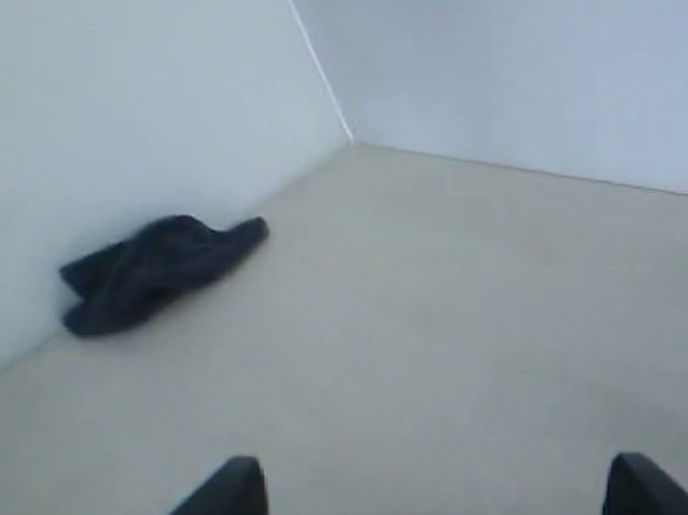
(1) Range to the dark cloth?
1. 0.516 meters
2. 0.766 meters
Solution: 2. 0.766 meters
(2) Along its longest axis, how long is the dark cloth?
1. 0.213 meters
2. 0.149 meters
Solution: 1. 0.213 meters
